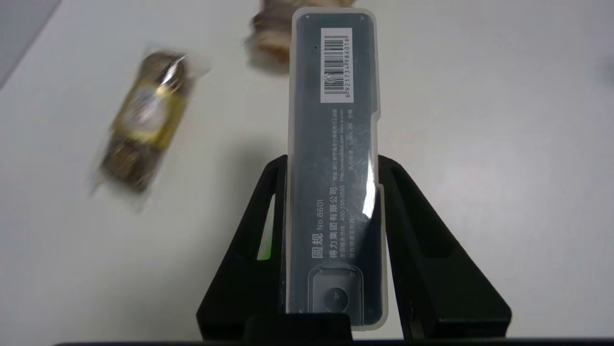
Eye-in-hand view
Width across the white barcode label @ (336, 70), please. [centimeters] roughly 1.1 cm
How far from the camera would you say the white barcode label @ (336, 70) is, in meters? roughly 0.104 m
